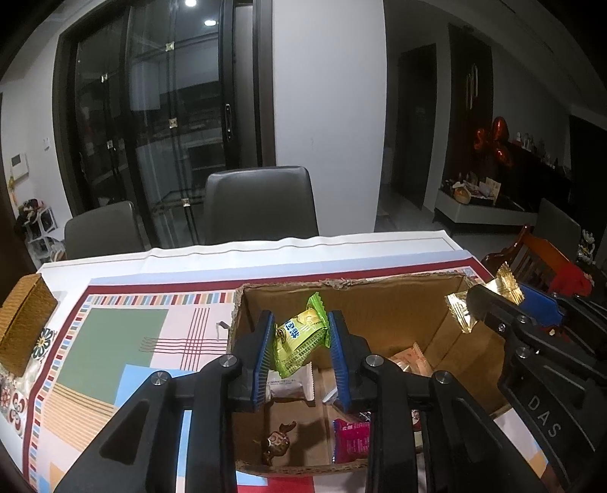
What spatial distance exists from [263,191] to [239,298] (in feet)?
2.054

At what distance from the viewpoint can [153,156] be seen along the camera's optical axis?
3.647 ft

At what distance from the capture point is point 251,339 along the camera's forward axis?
3.71 inches

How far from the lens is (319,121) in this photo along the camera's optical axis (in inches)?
40.65

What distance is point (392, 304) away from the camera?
21.4 cm

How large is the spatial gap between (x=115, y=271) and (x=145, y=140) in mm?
1055

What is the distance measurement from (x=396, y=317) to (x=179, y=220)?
1.513 meters

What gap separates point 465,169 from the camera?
1.915 metres

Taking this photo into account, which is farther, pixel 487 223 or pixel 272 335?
pixel 487 223

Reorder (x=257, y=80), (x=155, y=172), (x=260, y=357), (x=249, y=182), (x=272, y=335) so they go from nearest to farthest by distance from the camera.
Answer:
(x=260, y=357), (x=272, y=335), (x=249, y=182), (x=257, y=80), (x=155, y=172)

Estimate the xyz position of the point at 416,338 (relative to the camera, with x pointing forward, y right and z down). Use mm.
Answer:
(254, 144, 101)

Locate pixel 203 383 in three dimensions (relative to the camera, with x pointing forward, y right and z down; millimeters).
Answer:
(64, -32, 41)

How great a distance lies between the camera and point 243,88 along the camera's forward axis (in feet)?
3.159

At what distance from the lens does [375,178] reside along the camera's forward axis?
4.044 ft

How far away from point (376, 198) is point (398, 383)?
136.8 centimetres

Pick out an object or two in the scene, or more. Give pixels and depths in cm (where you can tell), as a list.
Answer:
- white packet [291,385]: 22.2 cm
- green snack packet [300,344]: 11.3 cm
- open cardboard box [379,296]: 20.6 cm
- woven brown box [22,325]
- colourful patterned tablecloth [125,341]: 29.5 cm
- pink packet [351,438]

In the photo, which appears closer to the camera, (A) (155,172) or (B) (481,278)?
(B) (481,278)

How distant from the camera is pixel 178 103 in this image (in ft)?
3.145
